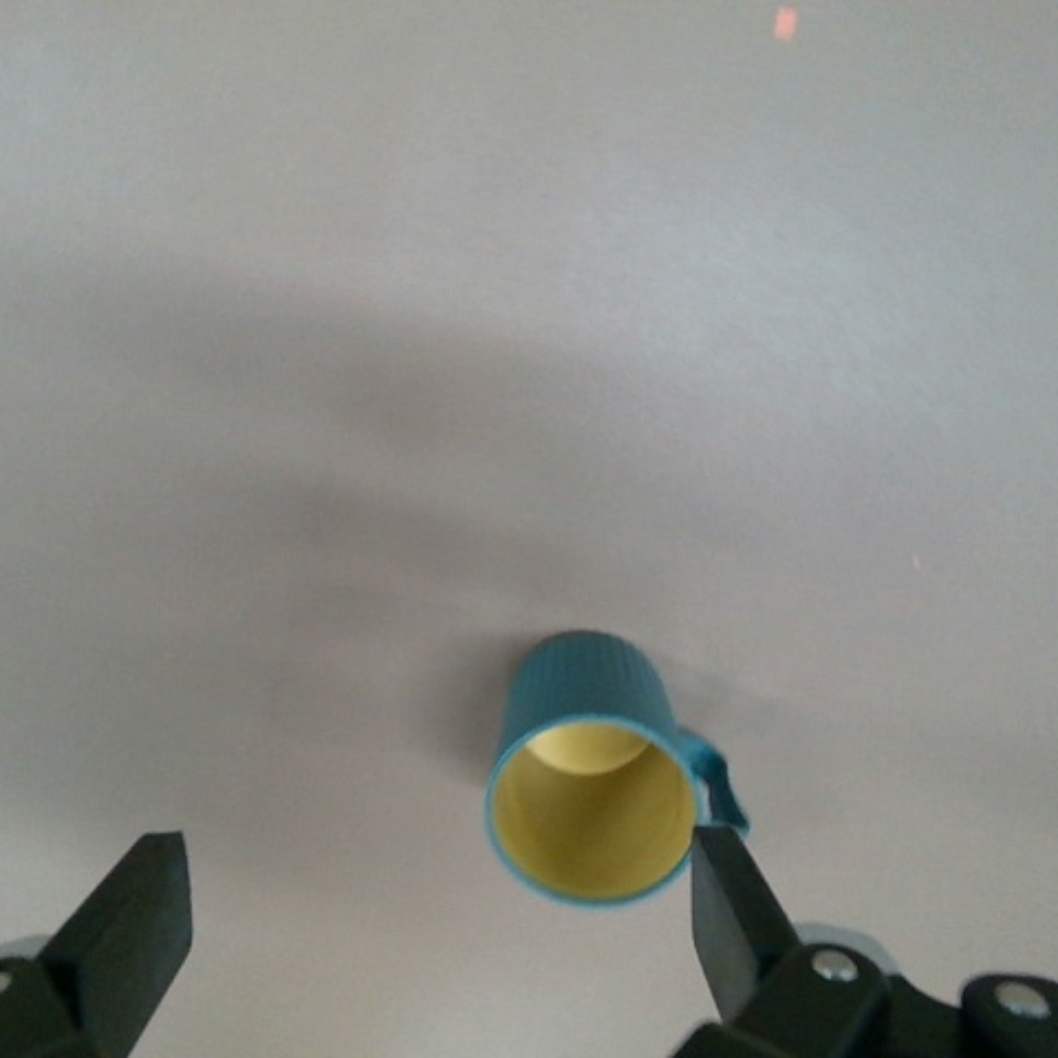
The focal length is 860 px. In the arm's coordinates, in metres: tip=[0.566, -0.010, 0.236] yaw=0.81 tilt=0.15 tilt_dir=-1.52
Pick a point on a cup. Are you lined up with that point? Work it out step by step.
Cup: at (596, 787)
Going straight down, the gripper lands at: (522, 548)
Offset right in the image ≈ 0.035 m
Offset up in the image ≈ -0.113 m
Image right, in the arm's axes = (cos(yaw), sin(yaw)) = (cos(0.81), sin(0.81)) = (0.689, 0.724)
Image up, in the arm's axes = (-sin(yaw), cos(yaw)) = (-0.724, 0.689)
Move = offset right · image right + offset up · image up = 0.035 · (0.689, 0.724) + (-0.113) · (-0.724, 0.689) = (0.106, -0.053) m
Goal = tip + move = (0.566, -0.010) + (0.106, -0.053) = (0.672, -0.063) m
Distance to move = √(0.106² + (-0.053)²) = 0.119 m
Lined up (within 0.02 m)? 0.119 ≥ 0.02, so no
